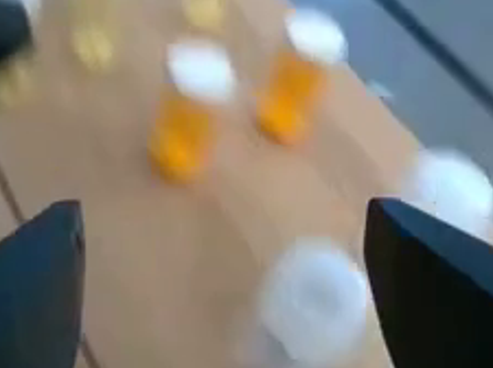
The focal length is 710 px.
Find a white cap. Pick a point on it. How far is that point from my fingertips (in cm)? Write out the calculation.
Where the fingertips would meet: pixel (239, 226), depth ≈ 10.9 cm
White cap: pixel (196, 60), depth ≈ 28.0 cm
Forward = object depth − fingertip depth = 28.0 − 10.9 = 17.1 cm
Right of the fingertips ≈ 0.0 cm
Down from the fingertips ≈ -3.7 cm
Distance = √(forward² + right² + down²) = √(17.1² + 0.0² + (-3.7)²) = 17.5 cm
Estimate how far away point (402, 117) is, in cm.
185.7
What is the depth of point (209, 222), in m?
0.308
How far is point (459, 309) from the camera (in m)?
0.078
